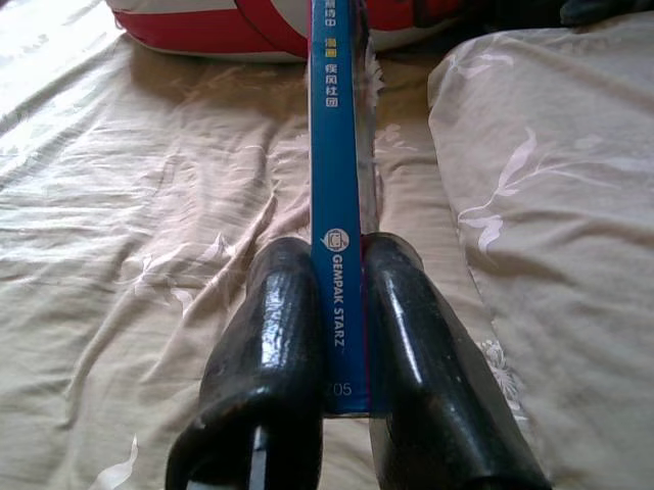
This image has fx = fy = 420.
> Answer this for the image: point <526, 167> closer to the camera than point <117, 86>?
Yes
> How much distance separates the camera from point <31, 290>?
16.8 inches
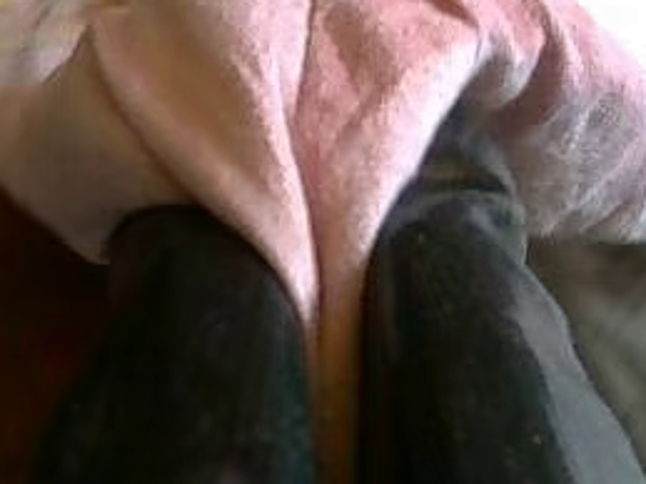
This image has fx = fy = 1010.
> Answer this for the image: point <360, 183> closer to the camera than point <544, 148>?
Yes
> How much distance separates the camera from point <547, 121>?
3.8 inches
